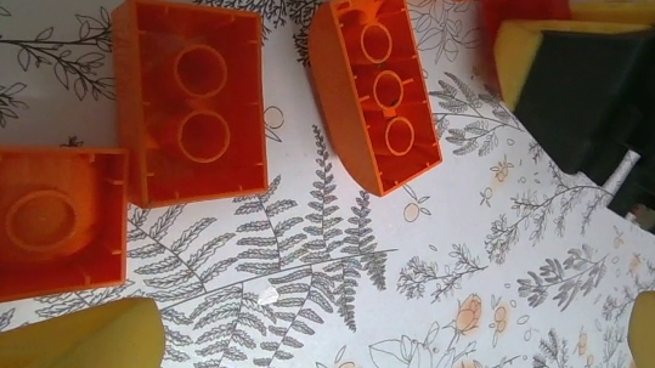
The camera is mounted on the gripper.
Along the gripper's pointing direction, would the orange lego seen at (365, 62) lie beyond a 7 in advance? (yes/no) no
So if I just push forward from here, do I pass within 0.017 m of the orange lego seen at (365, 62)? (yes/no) no
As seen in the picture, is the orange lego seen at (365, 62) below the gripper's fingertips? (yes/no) no
